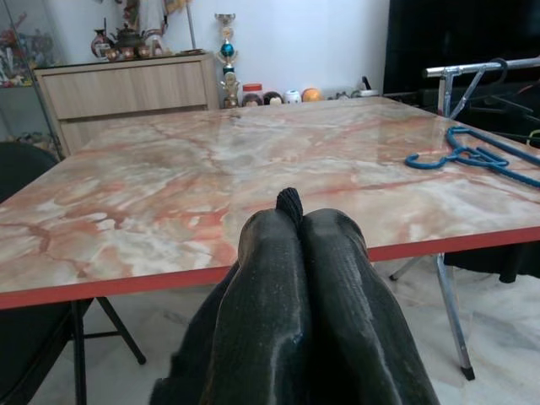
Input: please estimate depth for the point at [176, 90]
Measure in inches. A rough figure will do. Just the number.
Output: 48
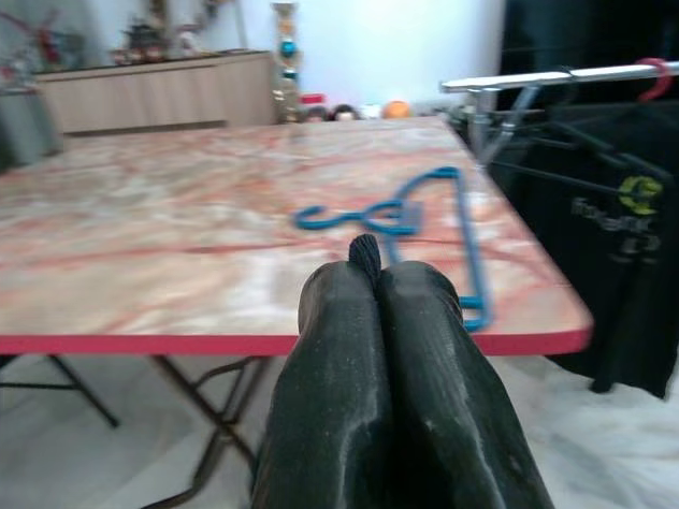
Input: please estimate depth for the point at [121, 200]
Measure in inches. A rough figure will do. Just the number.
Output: 24
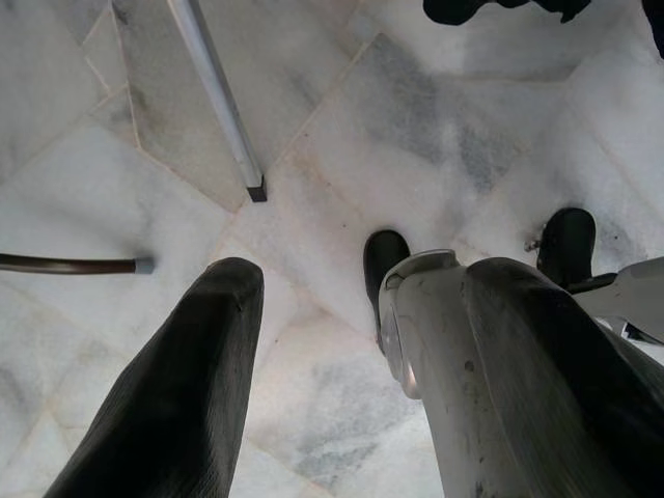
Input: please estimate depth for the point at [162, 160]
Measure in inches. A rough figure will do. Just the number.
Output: 24
